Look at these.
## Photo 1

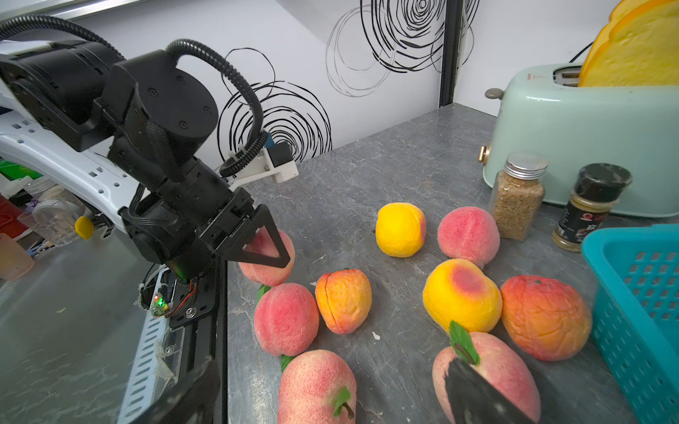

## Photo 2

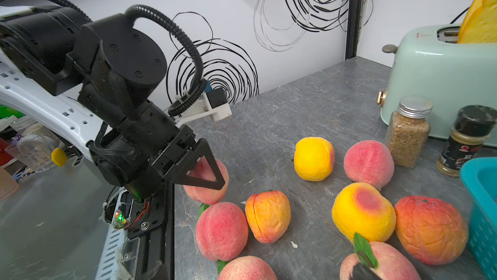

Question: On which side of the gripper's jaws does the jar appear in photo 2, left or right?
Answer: Right.

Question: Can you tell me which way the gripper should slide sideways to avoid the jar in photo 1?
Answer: Left.

